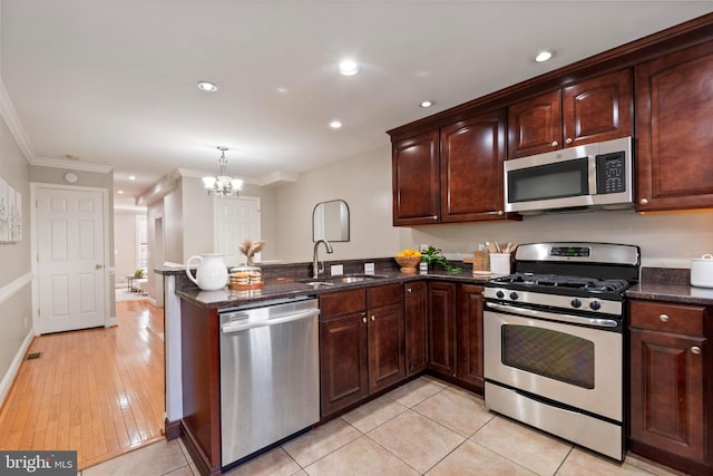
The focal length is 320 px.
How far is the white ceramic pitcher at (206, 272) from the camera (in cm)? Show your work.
Endpoints: (185, 271), (228, 271)
True size ≈ 27.3 cm
Apparent size = 228 - 185 = 43 px
Distance = focal length * true size / apparent size = 320 * 27.3 / 43 = 203.2 cm
